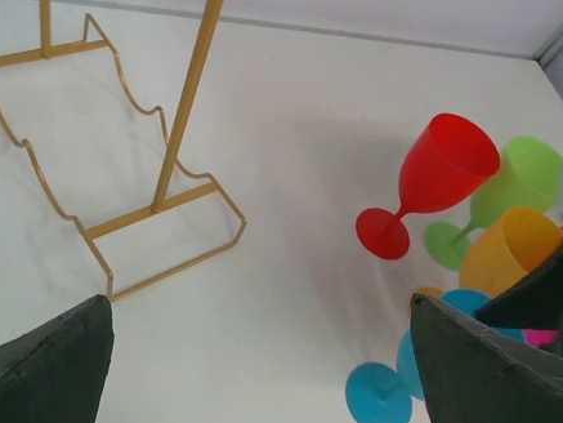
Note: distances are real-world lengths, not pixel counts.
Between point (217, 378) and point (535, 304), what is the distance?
0.281m

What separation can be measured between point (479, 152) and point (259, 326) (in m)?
0.293

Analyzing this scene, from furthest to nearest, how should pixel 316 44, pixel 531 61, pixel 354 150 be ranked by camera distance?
pixel 531 61
pixel 316 44
pixel 354 150

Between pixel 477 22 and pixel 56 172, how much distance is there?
790 millimetres

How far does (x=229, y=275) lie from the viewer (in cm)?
52.8

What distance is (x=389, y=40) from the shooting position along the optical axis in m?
0.912

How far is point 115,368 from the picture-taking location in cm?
43.6

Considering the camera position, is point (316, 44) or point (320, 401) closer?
point (320, 401)

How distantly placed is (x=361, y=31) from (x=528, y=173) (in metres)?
0.448

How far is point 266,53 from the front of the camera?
0.766 metres

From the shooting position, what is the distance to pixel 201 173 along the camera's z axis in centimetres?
59.5

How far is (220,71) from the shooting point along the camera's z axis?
0.710 meters

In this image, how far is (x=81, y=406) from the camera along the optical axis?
0.391 feet

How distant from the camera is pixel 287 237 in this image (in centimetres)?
58.1

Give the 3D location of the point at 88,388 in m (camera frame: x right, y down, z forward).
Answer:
(-0.049, 0.045, 0.123)

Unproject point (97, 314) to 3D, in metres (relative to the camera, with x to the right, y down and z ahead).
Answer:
(-0.050, 0.028, 0.133)

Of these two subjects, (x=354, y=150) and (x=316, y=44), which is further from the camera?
(x=316, y=44)

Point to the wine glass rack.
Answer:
(192,75)
